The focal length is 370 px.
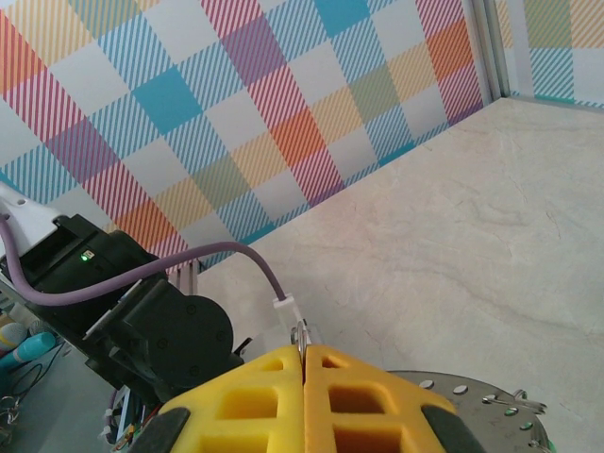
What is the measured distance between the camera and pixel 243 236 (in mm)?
790

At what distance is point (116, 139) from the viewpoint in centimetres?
65.0

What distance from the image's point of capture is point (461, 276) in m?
0.437

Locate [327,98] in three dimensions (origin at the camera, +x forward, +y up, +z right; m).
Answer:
(0.711, 0.248, 0.057)

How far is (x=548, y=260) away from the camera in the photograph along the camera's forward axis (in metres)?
0.400

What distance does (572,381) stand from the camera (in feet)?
0.992

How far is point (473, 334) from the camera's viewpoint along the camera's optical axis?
1.225 ft

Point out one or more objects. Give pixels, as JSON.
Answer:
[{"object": "keyring", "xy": [300, 332]}]

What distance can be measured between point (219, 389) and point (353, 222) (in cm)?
57.2

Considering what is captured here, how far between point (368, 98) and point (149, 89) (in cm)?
40.7

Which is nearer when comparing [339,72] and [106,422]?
[106,422]

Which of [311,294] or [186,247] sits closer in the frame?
[311,294]

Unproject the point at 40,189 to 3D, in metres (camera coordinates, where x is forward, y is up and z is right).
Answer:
(0.654, 0.069, -0.458)

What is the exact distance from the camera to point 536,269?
0.398 m

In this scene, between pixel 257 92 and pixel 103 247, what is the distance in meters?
0.475

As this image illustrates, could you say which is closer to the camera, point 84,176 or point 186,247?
point 84,176

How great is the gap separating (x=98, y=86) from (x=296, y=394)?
68.7cm

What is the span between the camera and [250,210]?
76.9cm
